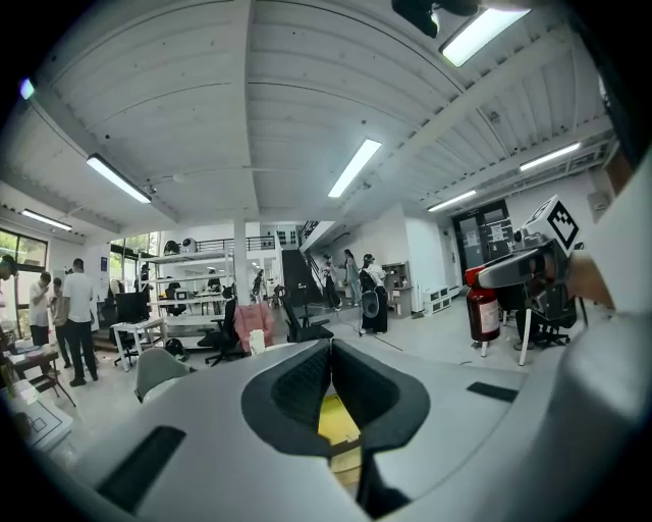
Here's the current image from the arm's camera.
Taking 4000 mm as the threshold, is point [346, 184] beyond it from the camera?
No

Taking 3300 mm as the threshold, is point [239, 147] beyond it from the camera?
No

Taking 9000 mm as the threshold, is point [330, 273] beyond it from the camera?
No

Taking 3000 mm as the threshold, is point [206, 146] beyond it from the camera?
No

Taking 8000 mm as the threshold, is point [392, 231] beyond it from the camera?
No

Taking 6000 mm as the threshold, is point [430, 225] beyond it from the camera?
No

